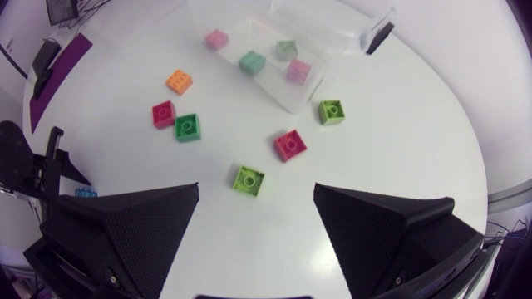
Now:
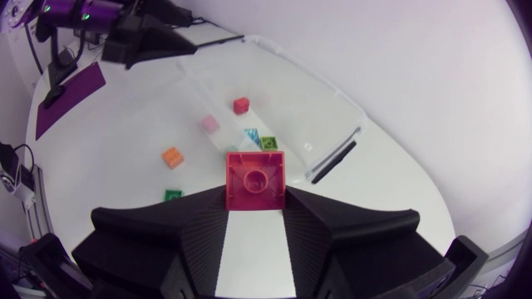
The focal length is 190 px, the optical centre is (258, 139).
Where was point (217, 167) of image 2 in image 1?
[233, 80]
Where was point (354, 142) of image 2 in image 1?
[390, 24]
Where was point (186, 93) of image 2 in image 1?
[182, 21]
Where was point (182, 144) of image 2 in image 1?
[187, 66]
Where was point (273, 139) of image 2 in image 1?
[291, 42]
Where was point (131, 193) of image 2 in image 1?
[136, 136]
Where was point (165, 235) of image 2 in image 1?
on the gripper
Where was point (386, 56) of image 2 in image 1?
out of view
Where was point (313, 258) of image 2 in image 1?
on the gripper
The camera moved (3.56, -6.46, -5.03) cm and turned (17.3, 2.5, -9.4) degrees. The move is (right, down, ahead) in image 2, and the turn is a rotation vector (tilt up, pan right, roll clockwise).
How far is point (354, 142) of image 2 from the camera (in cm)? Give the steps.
Match in image 1: (390, 24)
Lens distortion: too large to triangulate
Depth: about 23.9 cm
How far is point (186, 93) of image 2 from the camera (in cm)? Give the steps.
Match in image 1: (182, 21)
Lens distortion: too large to triangulate
Depth: about 47.1 cm
